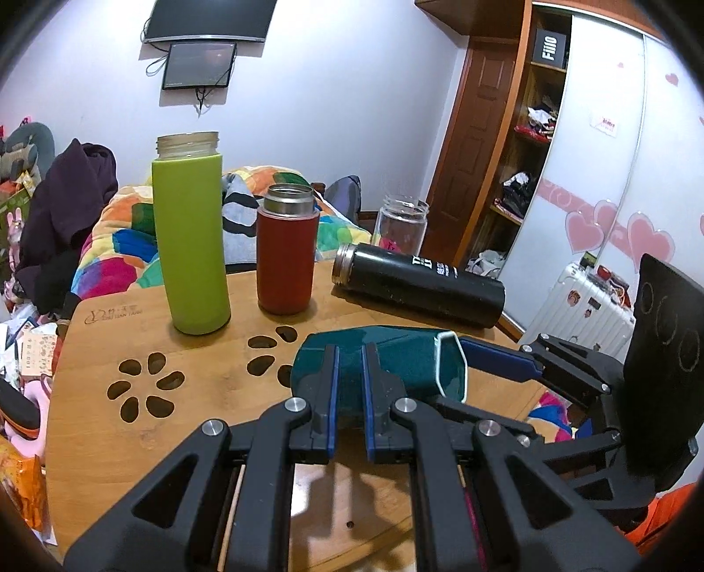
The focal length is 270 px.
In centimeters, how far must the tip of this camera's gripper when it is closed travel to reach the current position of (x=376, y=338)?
2.1

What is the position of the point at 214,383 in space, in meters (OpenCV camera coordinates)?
(-0.113, 0.082, 0.192)

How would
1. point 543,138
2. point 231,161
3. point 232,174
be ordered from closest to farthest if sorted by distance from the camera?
point 232,174 < point 543,138 < point 231,161

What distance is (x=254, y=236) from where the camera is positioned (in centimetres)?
50.5

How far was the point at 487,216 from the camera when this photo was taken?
1.49 meters

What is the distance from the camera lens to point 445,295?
29.8 cm

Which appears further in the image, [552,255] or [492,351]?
[552,255]

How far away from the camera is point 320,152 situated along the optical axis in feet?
5.85

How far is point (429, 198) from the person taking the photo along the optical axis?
2.52 m

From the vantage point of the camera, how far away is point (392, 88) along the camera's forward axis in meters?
1.72

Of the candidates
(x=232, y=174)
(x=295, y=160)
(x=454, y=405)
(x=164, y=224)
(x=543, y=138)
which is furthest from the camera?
(x=295, y=160)

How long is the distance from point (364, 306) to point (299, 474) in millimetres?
213

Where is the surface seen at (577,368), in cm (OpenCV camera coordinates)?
(14.0, 5.3, 11.9)

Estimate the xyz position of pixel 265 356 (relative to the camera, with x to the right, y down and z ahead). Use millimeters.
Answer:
(-78, 65, 231)

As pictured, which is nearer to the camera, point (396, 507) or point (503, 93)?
point (396, 507)

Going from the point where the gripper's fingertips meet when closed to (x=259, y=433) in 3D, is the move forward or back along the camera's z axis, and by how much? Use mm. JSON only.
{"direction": "back", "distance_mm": 65}

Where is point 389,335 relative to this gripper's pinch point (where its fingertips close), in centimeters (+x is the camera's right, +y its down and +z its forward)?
(2.0, -0.7, 1.4)

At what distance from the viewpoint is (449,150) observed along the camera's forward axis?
2190 millimetres

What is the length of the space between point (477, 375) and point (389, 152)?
2202mm

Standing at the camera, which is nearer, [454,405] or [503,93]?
[454,405]

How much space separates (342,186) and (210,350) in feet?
5.82

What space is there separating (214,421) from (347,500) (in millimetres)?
122

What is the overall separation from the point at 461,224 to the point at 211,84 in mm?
2232

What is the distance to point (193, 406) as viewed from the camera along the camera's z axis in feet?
0.55

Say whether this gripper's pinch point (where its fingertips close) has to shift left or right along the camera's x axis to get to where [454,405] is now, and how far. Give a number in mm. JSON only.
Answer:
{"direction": "right", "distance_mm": 46}

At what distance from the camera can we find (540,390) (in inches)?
9.52

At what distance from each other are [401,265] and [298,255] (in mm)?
120
